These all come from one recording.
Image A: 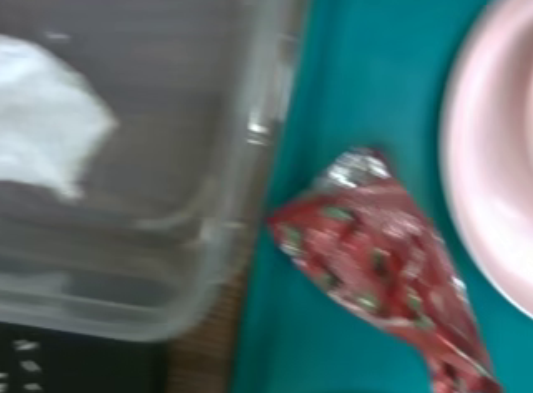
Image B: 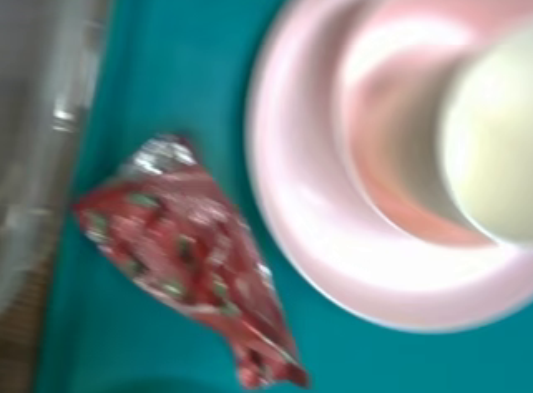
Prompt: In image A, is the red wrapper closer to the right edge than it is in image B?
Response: yes

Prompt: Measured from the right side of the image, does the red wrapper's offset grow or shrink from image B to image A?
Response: shrink

